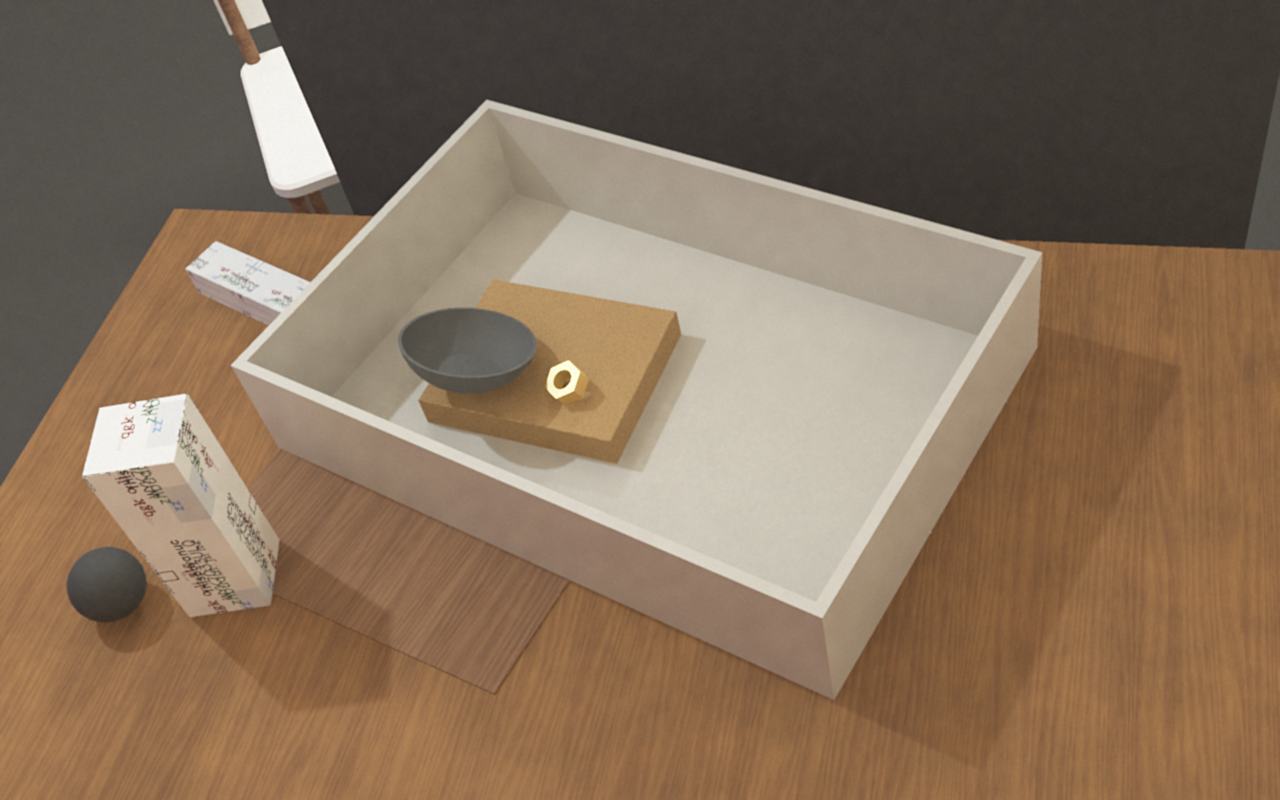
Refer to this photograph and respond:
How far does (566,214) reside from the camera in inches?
60.28

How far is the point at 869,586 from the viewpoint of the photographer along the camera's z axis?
1.097 m

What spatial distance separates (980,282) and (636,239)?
0.380 meters

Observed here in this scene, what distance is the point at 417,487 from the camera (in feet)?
4.153

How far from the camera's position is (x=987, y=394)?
121.1 centimetres

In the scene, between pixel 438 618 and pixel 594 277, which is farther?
pixel 594 277

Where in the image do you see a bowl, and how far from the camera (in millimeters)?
[467, 349], 1367 millimeters

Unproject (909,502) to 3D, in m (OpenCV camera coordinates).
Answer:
(0.210, 0.080, 1.117)

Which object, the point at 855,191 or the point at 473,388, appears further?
the point at 855,191

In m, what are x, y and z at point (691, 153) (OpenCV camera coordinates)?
(0.067, -0.319, 1.858)

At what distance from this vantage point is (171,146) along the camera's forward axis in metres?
3.304

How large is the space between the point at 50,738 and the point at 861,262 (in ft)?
2.715

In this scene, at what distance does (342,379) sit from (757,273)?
42.4 cm

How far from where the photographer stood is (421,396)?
4.421 ft

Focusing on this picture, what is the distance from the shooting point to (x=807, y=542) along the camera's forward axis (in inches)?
47.55

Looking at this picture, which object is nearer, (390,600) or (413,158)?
(390,600)

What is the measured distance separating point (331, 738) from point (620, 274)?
1.792ft

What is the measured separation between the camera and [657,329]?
53.19 inches
